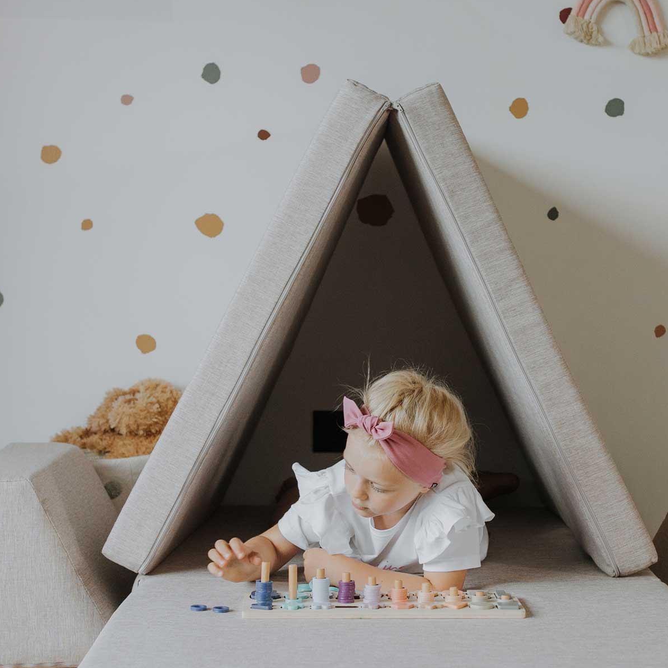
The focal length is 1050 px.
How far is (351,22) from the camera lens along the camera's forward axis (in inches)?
102

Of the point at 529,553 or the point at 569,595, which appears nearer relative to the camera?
the point at 569,595

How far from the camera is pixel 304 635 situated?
156 centimetres

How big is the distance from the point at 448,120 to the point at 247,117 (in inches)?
38.4

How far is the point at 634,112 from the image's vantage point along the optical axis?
2.57 metres

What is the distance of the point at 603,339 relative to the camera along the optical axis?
2.63 m

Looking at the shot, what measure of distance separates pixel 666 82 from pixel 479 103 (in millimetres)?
465

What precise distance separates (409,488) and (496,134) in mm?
1131

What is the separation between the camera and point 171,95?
8.57ft

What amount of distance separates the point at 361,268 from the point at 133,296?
0.57 meters

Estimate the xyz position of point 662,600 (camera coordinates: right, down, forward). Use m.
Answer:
(0.55, 0.45, 1.71)

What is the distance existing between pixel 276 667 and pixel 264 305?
0.58m

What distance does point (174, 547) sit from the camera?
2.09 m

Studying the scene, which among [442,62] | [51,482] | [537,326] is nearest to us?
[537,326]

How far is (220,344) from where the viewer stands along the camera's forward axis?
5.70 ft

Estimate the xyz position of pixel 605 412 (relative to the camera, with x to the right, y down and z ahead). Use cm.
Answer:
(69, 20, 263)

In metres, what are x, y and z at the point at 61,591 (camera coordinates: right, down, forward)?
(-0.49, 0.46, 1.90)

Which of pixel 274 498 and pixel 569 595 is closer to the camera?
pixel 569 595

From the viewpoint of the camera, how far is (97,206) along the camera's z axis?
8.64 feet

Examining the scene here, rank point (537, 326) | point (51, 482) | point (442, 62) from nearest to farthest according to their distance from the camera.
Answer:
point (537, 326) < point (51, 482) < point (442, 62)

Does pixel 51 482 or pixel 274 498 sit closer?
pixel 51 482

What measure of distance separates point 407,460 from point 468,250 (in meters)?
0.36

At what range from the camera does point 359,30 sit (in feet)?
8.47
